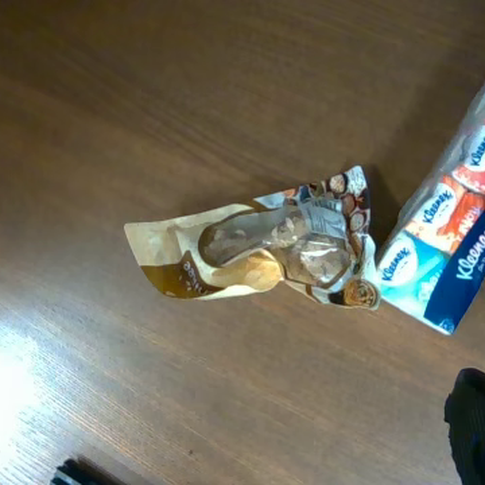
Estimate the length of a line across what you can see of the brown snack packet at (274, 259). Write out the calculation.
Actual size ≈ 18.0 cm
Endpoints: (158, 289), (369, 236)
Size in pixels = √((369 − 158)² + (289 − 236)²) = 218 px
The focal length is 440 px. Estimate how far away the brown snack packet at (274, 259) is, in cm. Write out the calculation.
Distance = focal length × actual size / size in pixels = 440 × 18.0 / 218 = 36.3 cm
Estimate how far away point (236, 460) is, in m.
0.400
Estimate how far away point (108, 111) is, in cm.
45.7
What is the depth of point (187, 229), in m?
0.408
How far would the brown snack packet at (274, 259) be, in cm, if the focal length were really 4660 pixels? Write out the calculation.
Distance = focal length × actual size / size in pixels = 4660 × 18.0 / 218 = 384.8 cm
